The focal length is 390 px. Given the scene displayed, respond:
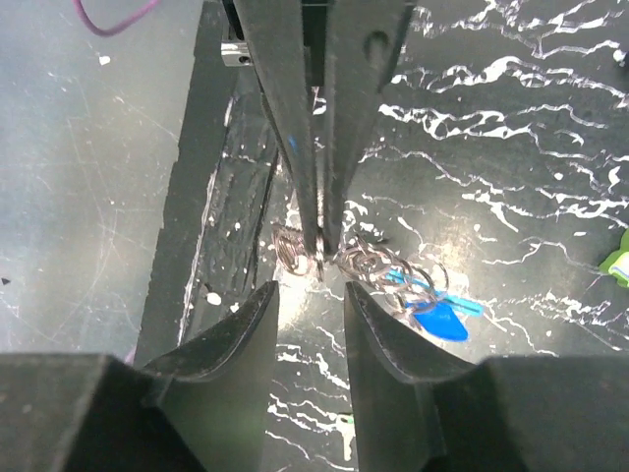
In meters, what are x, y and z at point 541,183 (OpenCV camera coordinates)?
(0.223, -0.056, 0.378)

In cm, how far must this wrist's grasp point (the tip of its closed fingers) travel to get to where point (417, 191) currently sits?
28.4

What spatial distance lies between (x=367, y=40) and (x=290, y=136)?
0.04 m

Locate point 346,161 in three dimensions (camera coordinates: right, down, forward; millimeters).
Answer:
(11, -27, 133)

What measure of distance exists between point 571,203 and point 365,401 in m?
0.38

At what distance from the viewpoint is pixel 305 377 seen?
433mm

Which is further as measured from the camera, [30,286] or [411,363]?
[30,286]

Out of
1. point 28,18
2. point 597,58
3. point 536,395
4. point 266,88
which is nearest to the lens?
point 536,395

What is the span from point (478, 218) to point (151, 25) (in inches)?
17.22

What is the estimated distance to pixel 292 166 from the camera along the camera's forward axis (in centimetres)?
13.5

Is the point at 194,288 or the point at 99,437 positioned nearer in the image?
the point at 99,437

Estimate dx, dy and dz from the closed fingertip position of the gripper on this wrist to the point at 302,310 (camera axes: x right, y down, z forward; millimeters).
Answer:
(-13, 59, 283)

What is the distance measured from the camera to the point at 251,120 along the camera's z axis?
17.27 inches

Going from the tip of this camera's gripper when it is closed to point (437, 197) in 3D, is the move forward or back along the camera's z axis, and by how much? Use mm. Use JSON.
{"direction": "forward", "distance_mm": 249}

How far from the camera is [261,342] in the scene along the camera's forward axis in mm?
104

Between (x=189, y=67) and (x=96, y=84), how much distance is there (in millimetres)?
127

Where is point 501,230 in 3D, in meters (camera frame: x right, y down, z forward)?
(0.188, -0.009, 0.387)

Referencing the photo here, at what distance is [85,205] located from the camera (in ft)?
1.59

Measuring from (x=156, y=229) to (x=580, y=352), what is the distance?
1.567ft

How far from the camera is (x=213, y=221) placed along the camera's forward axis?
0.45 m

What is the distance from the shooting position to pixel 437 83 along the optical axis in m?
0.39

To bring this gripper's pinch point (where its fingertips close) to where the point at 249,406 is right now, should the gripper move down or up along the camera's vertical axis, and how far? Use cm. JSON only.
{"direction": "down", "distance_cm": 1.7}

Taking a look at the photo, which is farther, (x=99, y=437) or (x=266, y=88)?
(x=266, y=88)

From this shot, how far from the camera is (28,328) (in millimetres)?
510

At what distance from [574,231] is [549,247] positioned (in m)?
0.03

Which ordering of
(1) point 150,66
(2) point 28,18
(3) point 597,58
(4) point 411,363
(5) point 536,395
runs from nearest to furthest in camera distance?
1. (5) point 536,395
2. (4) point 411,363
3. (3) point 597,58
4. (1) point 150,66
5. (2) point 28,18

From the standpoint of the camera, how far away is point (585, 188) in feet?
1.21
